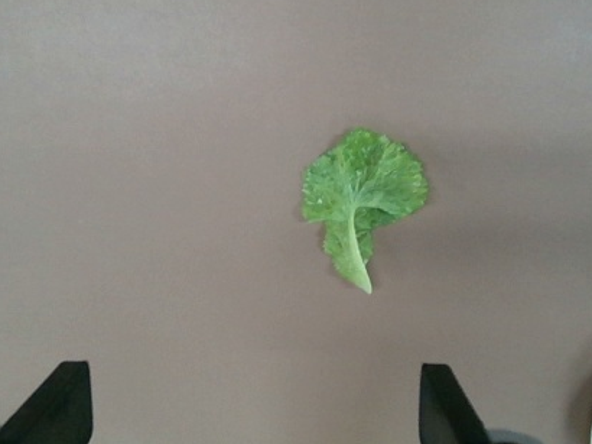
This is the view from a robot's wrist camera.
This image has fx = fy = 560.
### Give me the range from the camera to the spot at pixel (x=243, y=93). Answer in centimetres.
58.4 cm.

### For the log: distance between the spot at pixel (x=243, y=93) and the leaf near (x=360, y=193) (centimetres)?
16.2 cm.

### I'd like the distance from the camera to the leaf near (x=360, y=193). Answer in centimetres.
59.0 cm.

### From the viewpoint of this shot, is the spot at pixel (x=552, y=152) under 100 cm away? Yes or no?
Yes.

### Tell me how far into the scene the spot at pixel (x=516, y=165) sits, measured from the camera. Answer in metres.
0.601 m.

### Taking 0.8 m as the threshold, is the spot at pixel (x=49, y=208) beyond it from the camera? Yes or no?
No.

